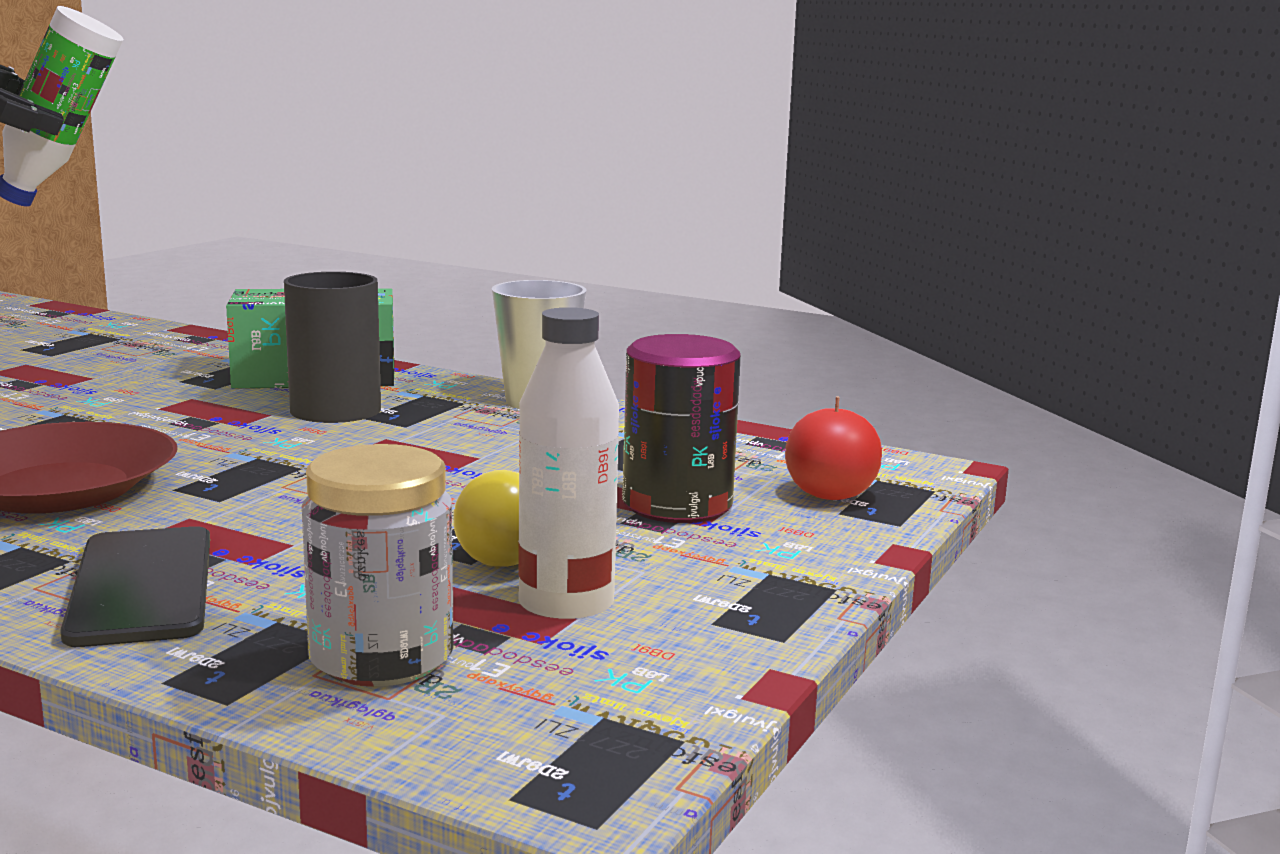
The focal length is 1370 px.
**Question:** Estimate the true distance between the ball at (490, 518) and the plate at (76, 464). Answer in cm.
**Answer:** approx. 35.1 centimeters

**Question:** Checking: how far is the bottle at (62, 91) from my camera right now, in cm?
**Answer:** approx. 108.8 centimeters

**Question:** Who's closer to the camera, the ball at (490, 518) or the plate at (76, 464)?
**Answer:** the ball

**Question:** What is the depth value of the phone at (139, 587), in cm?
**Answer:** approx. 74.5 centimeters

